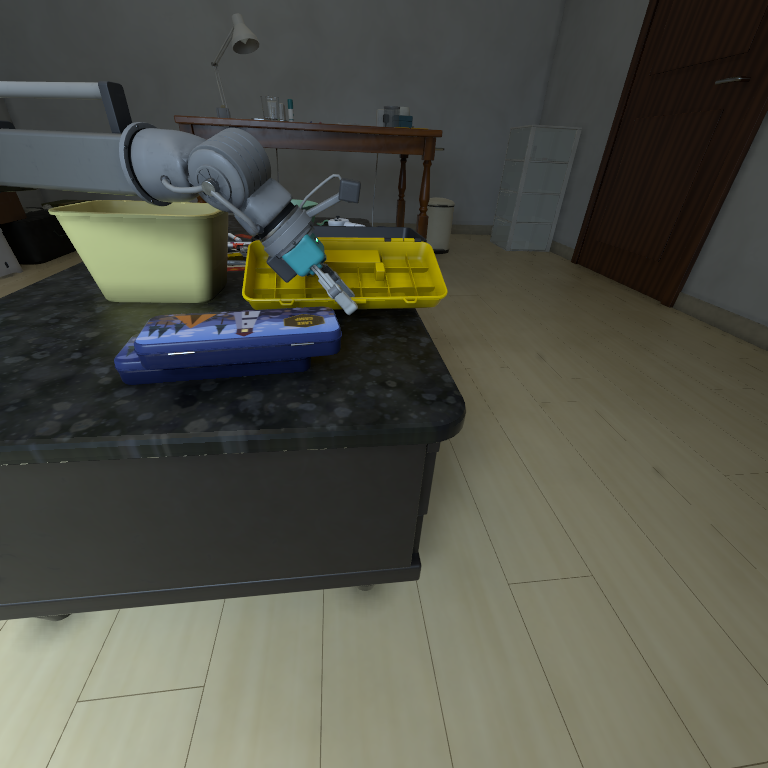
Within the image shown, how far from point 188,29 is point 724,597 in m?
4.184

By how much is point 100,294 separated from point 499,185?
3738 millimetres

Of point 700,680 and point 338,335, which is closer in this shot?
point 338,335

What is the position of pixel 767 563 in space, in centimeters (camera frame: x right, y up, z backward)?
(76.0, -35.6, -73.0)

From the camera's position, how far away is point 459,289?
216.5 cm

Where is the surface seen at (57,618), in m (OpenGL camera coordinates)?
(-0.517, -0.371, -0.584)

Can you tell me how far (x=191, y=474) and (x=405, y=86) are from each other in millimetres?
3704

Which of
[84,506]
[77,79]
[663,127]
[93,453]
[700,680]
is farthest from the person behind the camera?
[77,79]

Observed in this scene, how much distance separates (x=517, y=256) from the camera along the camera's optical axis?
296.7 centimetres

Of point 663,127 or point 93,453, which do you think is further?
point 663,127

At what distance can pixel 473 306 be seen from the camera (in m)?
1.926

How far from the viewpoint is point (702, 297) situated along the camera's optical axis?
1879 mm

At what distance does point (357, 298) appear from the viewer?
509 millimetres

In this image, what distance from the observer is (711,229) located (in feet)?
5.983

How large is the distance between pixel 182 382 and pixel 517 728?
631 mm

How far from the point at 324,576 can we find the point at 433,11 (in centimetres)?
391.5

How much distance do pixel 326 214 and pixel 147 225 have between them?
3253 mm

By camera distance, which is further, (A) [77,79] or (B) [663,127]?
(A) [77,79]

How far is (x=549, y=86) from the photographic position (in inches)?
123.40

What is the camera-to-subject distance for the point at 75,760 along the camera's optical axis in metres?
0.460

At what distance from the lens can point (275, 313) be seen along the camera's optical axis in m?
0.444

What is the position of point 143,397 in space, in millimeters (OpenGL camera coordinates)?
(-254, -14, -389)

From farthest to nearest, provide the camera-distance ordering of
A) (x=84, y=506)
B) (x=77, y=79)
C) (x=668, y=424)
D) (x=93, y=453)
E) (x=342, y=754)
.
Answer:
(x=77, y=79)
(x=668, y=424)
(x=342, y=754)
(x=84, y=506)
(x=93, y=453)
